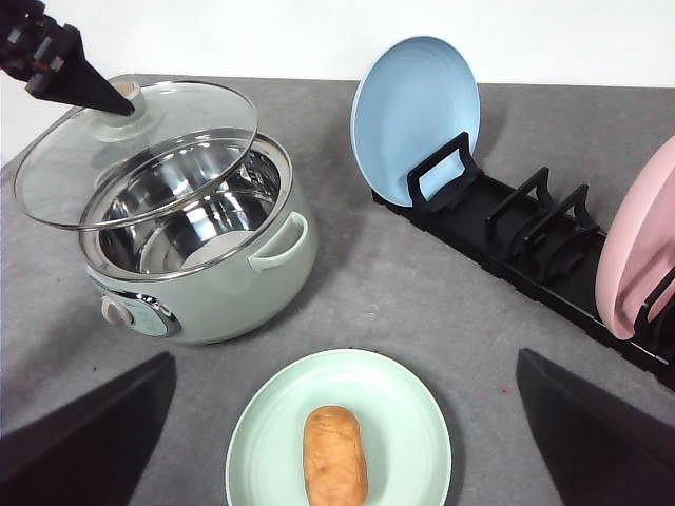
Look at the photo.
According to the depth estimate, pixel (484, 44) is 75.9 cm from the camera.
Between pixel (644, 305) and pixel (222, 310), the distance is 39.0 cm.
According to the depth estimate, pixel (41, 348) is 58.9 cm from the camera.
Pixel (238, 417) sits 48.6 cm from the camera.
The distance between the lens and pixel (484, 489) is 40.6 cm.
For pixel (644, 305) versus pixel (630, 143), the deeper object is pixel (630, 143).
